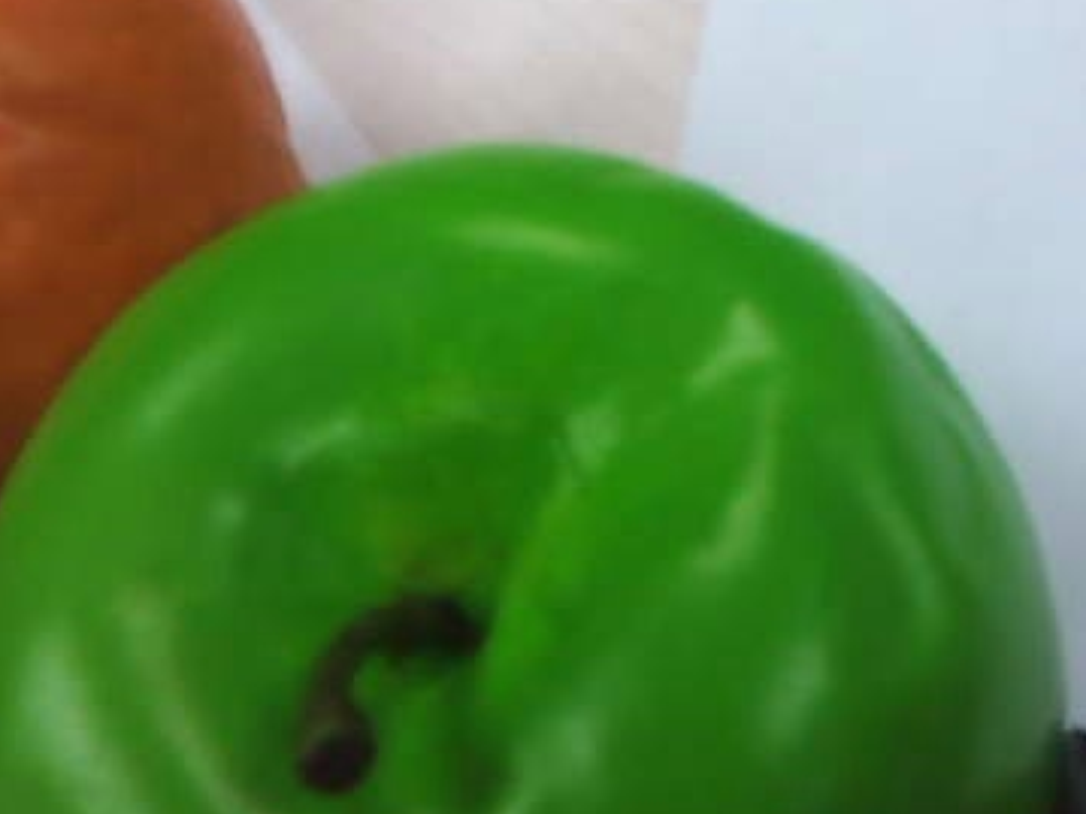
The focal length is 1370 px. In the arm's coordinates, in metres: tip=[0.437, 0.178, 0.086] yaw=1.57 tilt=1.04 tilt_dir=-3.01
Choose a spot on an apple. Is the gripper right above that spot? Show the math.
Apple: pixel (500, 555)
Going straight down, the gripper lands at: (509, 752)
Offset right in the picture ≈ 0.004 m
Offset up in the picture ≈ 0.009 m
Picture right, in the arm's axes = (cos(yaw), sin(yaw)) = (cos(1.57), sin(1.57)) = (0.001, 1.000)
Picture up, in the arm's axes = (-sin(yaw), cos(yaw)) = (-1.000, 0.001)
Move = offset right × picture right + offset up × picture up = 0.004 × (0.001, 1.000) + 0.009 × (-1.000, 0.001) = (-0.009, 0.004) m
Target = tip + move = (0.437, 0.178) + (-0.009, 0.004) = (0.428, 0.182) m
Distance to move = √((-0.009)² + 0.004²) = 0.010 m
Lined up (within 0.02 m)? 0.010 < 0.02, so yes
